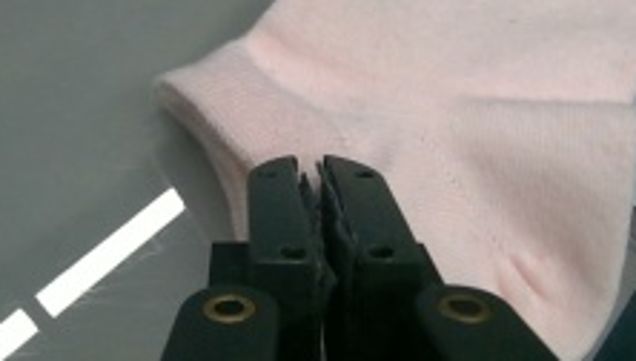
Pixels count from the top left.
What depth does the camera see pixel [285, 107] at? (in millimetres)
I'd estimate 128 mm.

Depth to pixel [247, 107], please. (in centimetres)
12.5 cm, roughly.

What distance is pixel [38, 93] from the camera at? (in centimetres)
It's about 13.3 cm away.

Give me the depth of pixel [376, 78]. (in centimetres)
The camera is 13.9 cm from pixel [376, 78].

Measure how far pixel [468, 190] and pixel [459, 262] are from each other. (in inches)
roughly 0.6 in

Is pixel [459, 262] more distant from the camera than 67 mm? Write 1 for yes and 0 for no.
1

